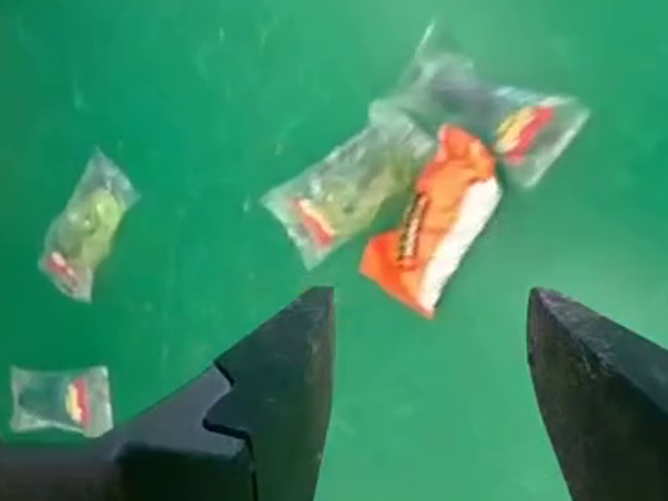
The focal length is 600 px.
How far away from the viewer does pixel (549, 21) sit in inches?
8.2 inches
Using depth, how far is pixel (549, 21) from the orange candy @ (432, 239) in inches?
3.6 inches
I want to know how far pixel (156, 52) is from the camera. In inches, please.
11.4 inches
Estimate the camera's range to the orange candy @ (432, 239). In inches, please.
8.7 inches
